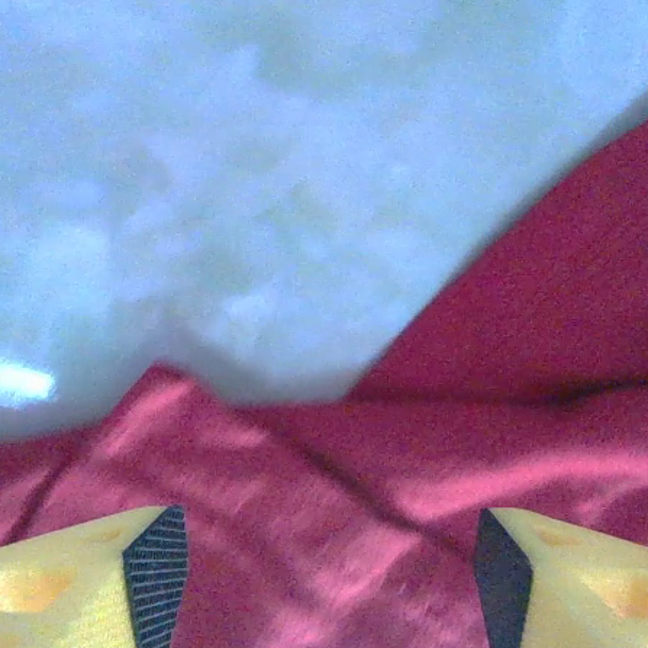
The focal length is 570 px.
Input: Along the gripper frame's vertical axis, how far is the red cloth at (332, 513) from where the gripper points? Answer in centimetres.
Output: 4.9 cm down
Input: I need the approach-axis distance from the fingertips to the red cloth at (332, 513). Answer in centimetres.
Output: about 4.2 cm
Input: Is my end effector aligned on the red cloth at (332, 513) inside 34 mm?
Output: no
